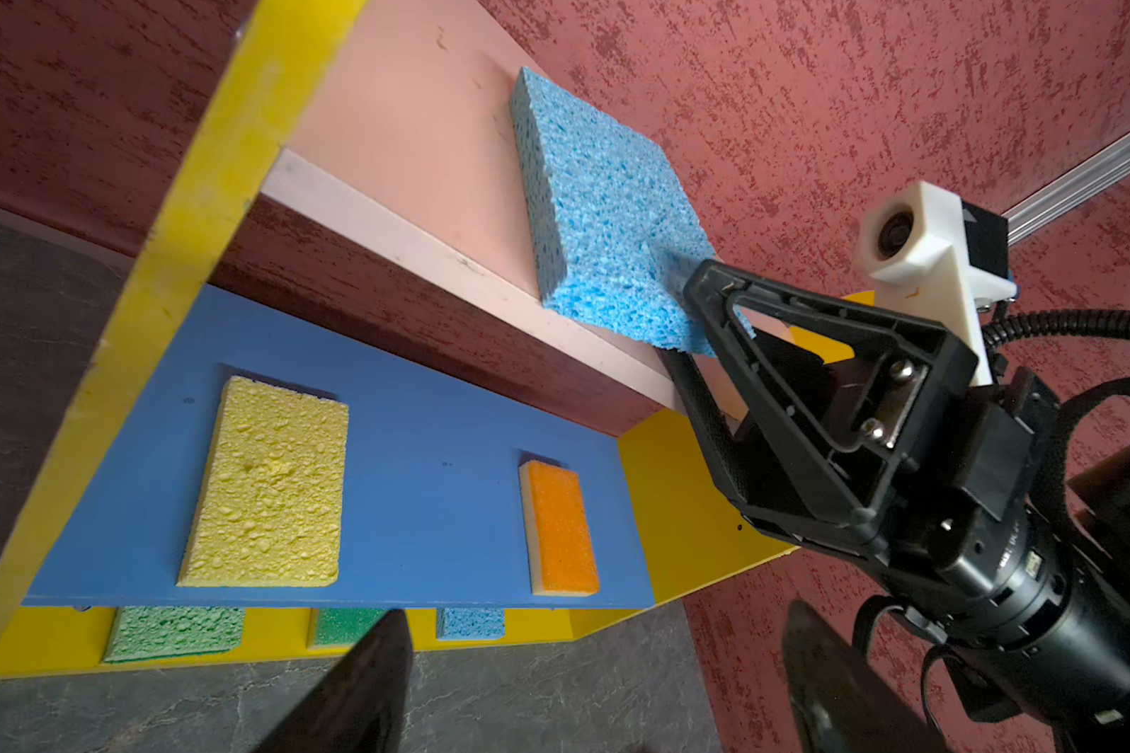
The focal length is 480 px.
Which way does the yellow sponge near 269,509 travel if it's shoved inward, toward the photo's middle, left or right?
Right.
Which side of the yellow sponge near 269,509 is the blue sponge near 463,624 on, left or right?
Right.
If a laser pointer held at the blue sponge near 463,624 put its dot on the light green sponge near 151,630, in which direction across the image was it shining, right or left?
Left.
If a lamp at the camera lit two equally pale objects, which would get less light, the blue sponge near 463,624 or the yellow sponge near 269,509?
The blue sponge.
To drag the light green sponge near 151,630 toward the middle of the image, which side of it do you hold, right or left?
Right.
